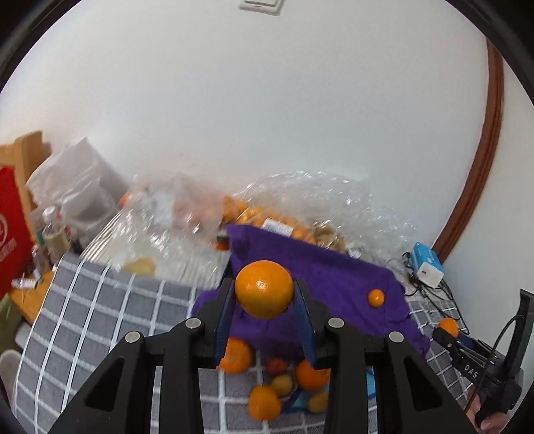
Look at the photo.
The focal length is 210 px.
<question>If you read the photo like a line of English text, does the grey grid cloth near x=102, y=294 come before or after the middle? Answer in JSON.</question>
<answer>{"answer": "before"}</answer>
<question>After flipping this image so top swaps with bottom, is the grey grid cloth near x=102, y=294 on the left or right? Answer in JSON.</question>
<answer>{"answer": "left"}</answer>
